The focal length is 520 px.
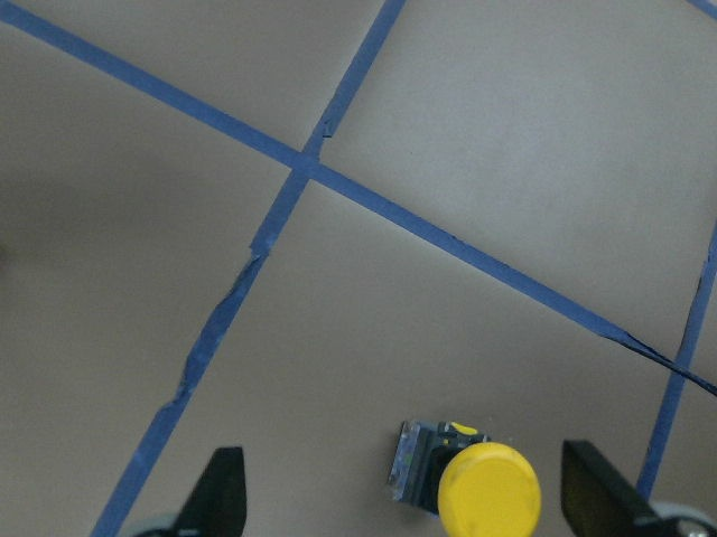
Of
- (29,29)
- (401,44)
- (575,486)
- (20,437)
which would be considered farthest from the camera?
(401,44)

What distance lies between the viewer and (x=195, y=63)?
26.2 cm

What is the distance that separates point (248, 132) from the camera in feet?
0.860

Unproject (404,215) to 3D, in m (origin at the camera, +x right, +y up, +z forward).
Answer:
(0.023, 0.028, 0.274)

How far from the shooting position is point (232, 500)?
0.133m

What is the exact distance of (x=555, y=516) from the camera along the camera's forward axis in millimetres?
266

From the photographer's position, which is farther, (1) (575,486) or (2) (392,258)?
(2) (392,258)

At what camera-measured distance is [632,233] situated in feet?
0.997

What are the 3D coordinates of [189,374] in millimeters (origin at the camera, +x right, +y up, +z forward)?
(-78, -48, 238)

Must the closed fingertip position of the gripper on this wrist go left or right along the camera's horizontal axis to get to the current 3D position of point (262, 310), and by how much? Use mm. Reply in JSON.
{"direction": "left", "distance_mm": 59}

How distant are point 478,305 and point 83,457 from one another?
19.8cm

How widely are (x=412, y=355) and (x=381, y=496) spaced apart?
0.068 metres

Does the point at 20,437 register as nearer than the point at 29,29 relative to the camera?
Yes

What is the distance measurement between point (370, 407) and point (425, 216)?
0.103m

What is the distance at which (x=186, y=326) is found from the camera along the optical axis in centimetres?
24.1

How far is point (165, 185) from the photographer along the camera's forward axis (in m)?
0.249

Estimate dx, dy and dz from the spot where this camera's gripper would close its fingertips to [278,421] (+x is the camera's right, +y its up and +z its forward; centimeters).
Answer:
(-5.0, -1.4, 8.3)

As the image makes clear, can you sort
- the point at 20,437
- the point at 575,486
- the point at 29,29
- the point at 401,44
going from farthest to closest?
the point at 401,44 > the point at 29,29 > the point at 20,437 > the point at 575,486

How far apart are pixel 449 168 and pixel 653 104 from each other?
14.7 cm

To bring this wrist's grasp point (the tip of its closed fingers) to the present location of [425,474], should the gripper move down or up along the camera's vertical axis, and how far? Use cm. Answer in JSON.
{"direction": "down", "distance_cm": 2.9}

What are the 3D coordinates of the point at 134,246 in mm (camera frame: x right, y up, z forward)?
(-105, 10, 241)

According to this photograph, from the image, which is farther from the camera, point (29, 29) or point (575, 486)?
point (29, 29)

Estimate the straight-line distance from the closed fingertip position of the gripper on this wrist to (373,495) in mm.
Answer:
101

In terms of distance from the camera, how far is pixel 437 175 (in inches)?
11.10

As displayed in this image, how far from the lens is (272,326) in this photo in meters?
0.250

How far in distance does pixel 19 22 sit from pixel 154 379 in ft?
0.585

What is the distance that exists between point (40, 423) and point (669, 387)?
1.045 ft
